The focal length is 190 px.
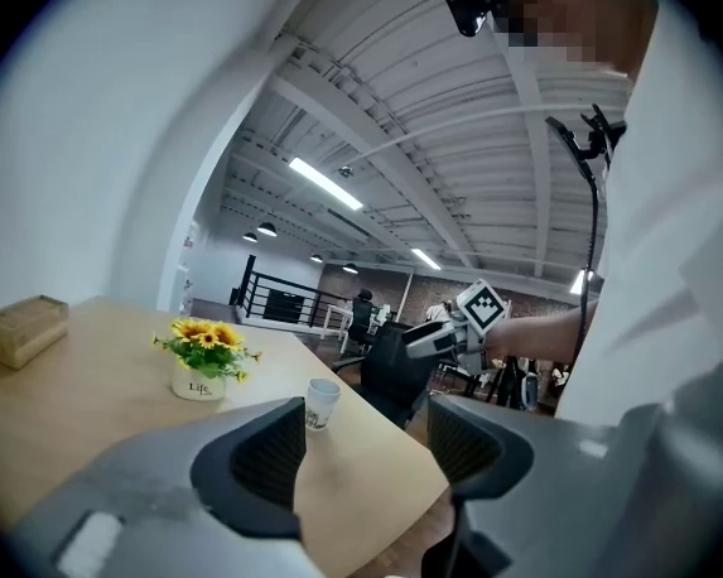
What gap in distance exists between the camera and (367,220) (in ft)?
13.695

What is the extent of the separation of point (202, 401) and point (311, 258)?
4.988 meters

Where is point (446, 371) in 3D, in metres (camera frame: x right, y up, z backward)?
(1.848, -1.787, -3.734)

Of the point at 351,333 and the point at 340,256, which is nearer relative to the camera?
the point at 351,333

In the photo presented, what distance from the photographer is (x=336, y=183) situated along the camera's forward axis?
2.347 metres

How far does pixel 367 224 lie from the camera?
4298 millimetres

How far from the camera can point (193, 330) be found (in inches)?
12.16

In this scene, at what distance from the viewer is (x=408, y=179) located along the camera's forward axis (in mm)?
2202

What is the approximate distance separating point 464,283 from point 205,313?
5733 millimetres

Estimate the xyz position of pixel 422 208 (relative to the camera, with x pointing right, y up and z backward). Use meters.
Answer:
(0.891, 1.189, -2.649)

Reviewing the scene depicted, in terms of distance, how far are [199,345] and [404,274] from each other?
17.179 ft

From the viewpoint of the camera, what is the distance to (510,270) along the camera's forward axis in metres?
3.954

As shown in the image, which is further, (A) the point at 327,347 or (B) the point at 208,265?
(B) the point at 208,265

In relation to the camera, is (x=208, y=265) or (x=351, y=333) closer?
(x=351, y=333)

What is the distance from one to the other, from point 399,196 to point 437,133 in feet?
4.816

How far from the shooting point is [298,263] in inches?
198.09

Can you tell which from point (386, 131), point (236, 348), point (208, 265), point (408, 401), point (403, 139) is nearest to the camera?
point (236, 348)

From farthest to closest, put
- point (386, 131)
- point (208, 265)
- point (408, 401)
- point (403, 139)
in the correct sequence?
1. point (208, 265)
2. point (386, 131)
3. point (403, 139)
4. point (408, 401)

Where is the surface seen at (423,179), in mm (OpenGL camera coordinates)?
(854, 1522, -2399)

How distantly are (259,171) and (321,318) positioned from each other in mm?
3534

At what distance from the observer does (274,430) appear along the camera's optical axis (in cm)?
5.7

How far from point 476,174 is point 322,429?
291.8 cm

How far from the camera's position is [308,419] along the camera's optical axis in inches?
13.90
